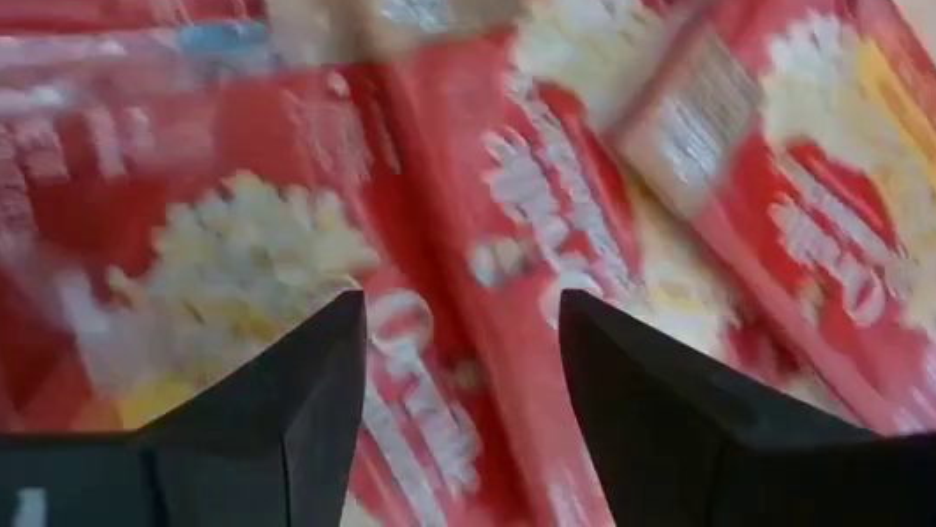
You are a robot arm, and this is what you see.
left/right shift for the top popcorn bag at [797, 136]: right by 10 centimetres
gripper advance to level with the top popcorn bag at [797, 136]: 6 centimetres
